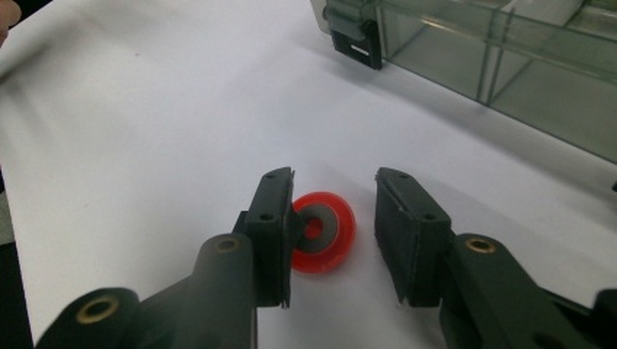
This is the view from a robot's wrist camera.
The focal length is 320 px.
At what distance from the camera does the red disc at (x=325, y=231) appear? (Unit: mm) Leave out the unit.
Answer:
107
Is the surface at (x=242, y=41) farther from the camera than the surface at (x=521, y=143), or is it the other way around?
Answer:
surface at (x=242, y=41)
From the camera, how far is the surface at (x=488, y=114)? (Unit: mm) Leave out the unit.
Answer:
118
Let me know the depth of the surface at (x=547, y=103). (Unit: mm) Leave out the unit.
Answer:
96
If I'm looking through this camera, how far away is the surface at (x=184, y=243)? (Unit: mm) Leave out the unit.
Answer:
131
